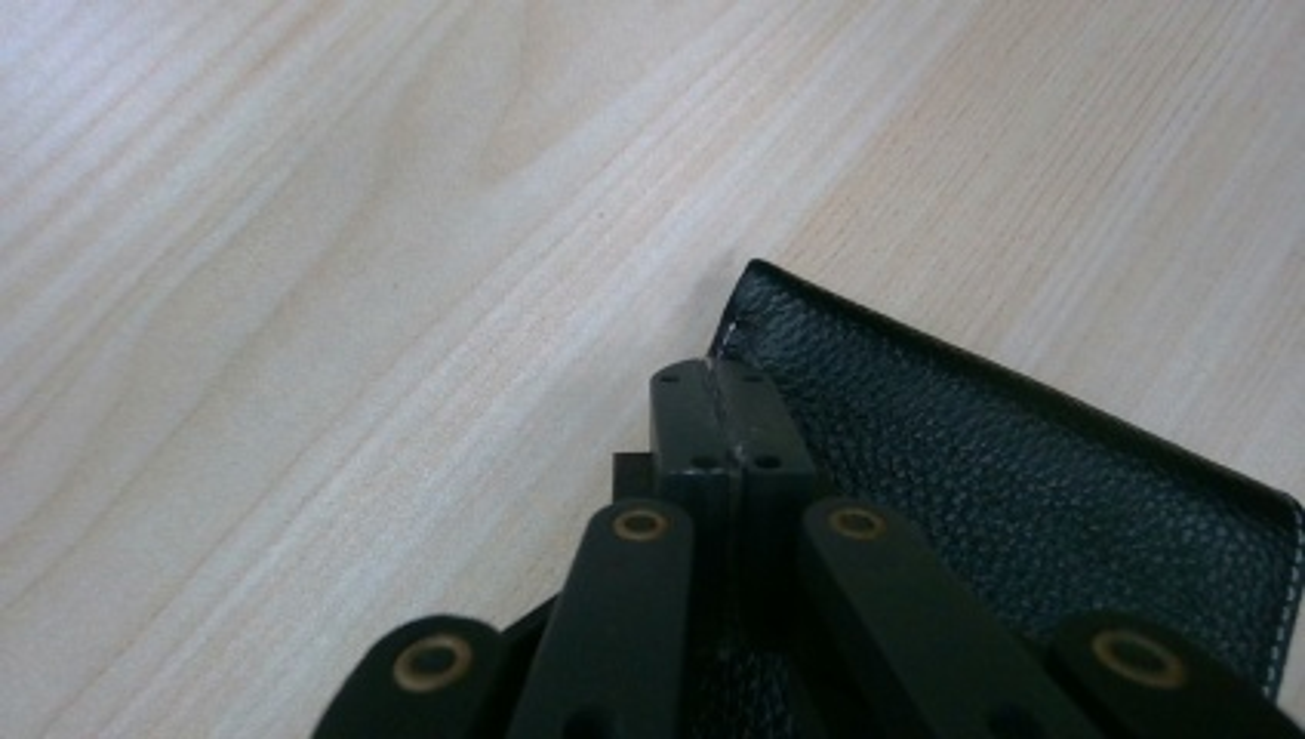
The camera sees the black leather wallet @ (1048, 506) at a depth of 109 mm.
